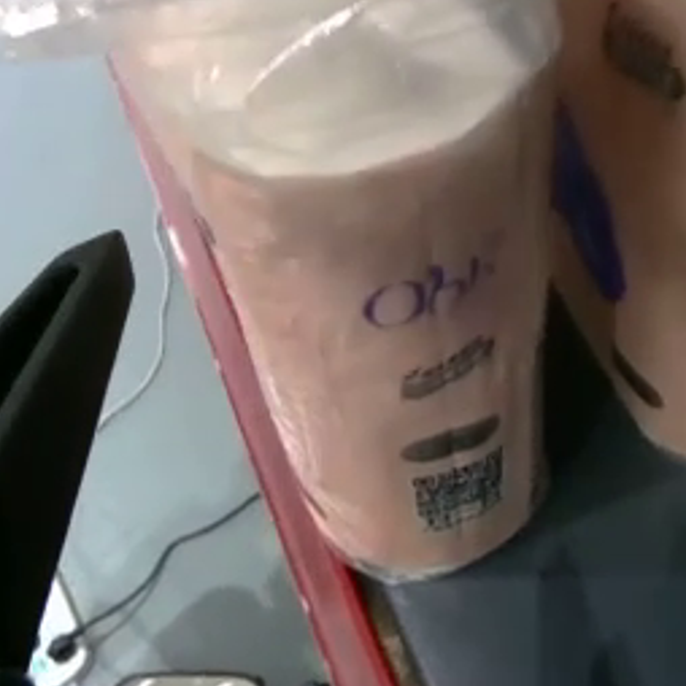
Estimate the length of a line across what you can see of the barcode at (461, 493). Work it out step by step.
Physical size ≈ 2.6 cm
Endpoints: (416, 510), (500, 479)
Apparent size = √((500 − 416)² + (510 − 479)²) = 90 px
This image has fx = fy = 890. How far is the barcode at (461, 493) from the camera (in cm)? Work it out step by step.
Distance = focal length × physical size / apparent size = 890 × 2.6 / 90 = 25.7 cm
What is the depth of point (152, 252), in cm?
159.3
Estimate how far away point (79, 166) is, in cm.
175.7
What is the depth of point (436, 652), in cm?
27.8
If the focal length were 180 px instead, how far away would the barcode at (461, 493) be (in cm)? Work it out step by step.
Distance = focal length × physical size / apparent size = 180 × 2.6 / 90 = 5.2 cm
